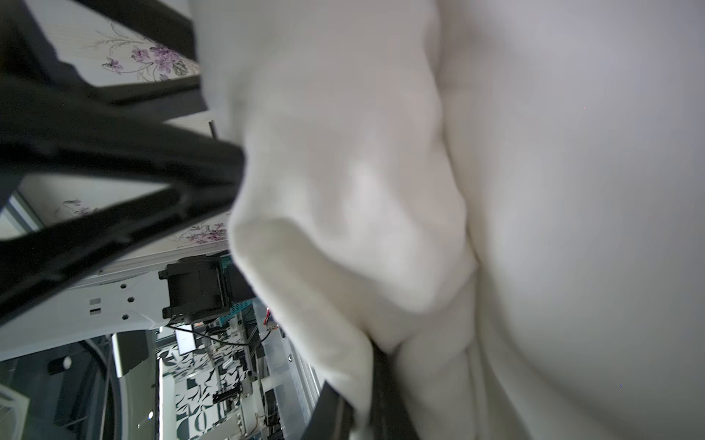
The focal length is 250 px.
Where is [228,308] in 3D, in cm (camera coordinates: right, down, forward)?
(-19.7, 13.1, 38.8)

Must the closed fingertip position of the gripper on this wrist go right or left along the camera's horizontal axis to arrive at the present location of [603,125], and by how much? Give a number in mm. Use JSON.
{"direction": "right", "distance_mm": 41}

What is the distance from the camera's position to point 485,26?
2.00 inches

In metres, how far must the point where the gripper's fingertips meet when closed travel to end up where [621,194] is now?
0.088

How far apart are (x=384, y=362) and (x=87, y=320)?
38.2 cm

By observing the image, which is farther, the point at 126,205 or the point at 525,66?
the point at 126,205

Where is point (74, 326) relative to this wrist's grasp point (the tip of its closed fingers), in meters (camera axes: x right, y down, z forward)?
(-0.314, 0.062, 0.182)

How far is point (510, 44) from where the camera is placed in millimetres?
48

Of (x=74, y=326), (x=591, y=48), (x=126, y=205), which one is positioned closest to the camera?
(x=591, y=48)

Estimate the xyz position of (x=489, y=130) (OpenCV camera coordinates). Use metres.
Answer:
(0.029, -0.018, 0.053)

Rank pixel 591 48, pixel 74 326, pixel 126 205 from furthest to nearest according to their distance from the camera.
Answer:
pixel 74 326
pixel 126 205
pixel 591 48

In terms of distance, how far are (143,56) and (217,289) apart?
39.8 centimetres

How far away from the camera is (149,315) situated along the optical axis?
317 millimetres

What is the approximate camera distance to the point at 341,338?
7.0 cm

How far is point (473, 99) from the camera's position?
0.055 m

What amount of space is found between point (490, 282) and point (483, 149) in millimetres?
36

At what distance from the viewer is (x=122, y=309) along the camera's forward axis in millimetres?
301

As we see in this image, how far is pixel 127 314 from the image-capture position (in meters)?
0.306

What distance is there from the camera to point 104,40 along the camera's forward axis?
1.304 ft

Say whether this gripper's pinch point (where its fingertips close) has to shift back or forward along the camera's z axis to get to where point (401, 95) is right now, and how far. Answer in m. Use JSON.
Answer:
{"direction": "back", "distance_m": 0.043}

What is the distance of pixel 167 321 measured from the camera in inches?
13.19

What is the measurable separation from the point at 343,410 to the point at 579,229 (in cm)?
6.7

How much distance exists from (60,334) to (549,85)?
0.448m

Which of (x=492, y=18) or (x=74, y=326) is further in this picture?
(x=74, y=326)

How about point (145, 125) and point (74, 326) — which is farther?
point (74, 326)

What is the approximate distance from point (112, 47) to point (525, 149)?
61.3 cm

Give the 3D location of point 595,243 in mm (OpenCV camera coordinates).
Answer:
(45, 4, 46)
